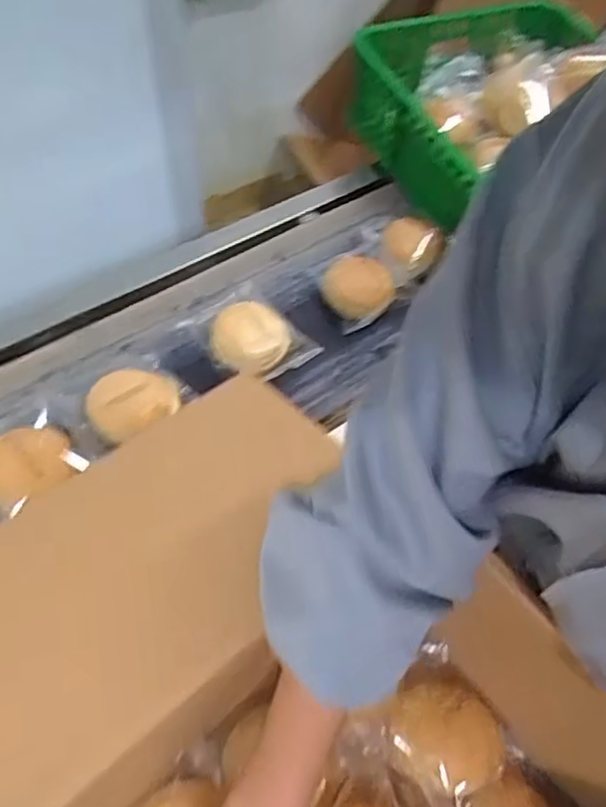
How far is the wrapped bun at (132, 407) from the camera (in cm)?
73.1
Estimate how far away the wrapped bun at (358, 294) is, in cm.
85.5
